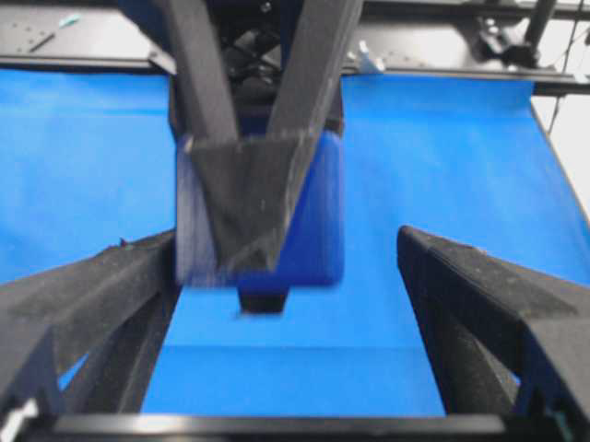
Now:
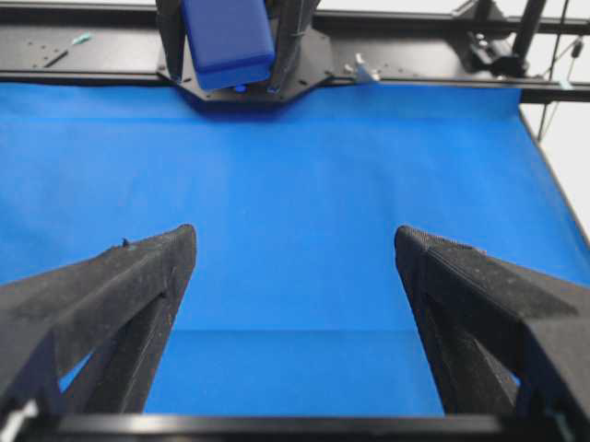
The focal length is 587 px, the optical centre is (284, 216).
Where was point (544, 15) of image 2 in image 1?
[560, 1]
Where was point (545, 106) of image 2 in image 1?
[558, 99]
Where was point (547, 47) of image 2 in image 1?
[561, 33]
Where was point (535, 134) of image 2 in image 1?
[546, 129]
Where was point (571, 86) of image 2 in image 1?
[586, 79]
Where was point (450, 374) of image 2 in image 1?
on the gripper
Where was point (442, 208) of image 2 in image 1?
[449, 211]
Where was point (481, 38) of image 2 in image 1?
[491, 24]
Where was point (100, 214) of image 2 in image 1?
[86, 215]
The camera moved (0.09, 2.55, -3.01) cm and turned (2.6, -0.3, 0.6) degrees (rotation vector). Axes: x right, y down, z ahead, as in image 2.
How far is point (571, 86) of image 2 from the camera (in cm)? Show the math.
In image 1: (586, 79)
Lens distortion: small
Without the rotation = (586, 79) rotated by (-2.6, 0.3, -0.6) degrees = (586, 103)
Disparity in y = 103 − 86 = 17 px
Pixels from centre = 103 − 216 = -113 px
Depth = (focal length × move down − pixels from centre × move ahead) ÷ disparity = (587 × 2.55 − (-113) × (-3.01)) ÷ 17 = (1496.85 − 340.13) ÷ 17 = 1156.72 ÷ 17 = 68.0 cm
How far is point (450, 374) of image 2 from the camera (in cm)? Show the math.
In image 1: it moves with the camera, so can't triangulate
Depth by eye ≈ 12.7 cm
